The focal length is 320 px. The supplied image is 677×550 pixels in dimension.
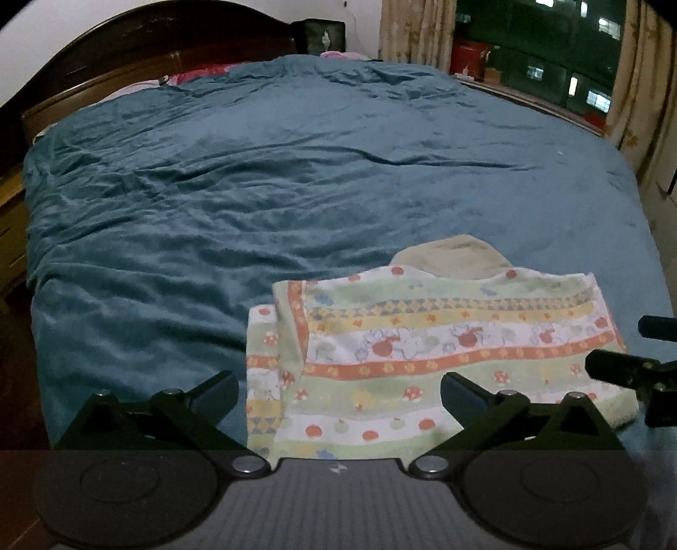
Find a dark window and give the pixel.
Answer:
[538, 50]

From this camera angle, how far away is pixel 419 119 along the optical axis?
28.67 inches

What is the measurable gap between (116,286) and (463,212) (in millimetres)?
427

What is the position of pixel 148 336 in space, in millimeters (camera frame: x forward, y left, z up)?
(239, 168, -33)

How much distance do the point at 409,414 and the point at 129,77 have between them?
6.039 feet

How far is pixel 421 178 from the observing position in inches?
17.71

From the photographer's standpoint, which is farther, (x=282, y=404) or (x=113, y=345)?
(x=113, y=345)

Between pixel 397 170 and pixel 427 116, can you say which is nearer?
pixel 397 170

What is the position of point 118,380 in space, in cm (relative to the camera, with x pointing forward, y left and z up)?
(20.1, 17.7, -6.6)

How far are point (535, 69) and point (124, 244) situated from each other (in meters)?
3.05

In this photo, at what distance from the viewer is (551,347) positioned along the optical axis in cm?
20.9

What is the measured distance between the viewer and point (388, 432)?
0.18 metres

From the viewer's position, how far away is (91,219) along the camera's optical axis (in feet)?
1.37

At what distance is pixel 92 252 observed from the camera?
1.117 ft

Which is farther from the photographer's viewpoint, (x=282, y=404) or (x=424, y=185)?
(x=424, y=185)

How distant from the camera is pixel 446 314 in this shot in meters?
0.23

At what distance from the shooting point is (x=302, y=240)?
1.144ft

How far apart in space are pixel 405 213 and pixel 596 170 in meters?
0.73

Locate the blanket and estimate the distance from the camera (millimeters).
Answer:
[253, 190], 428 millimeters
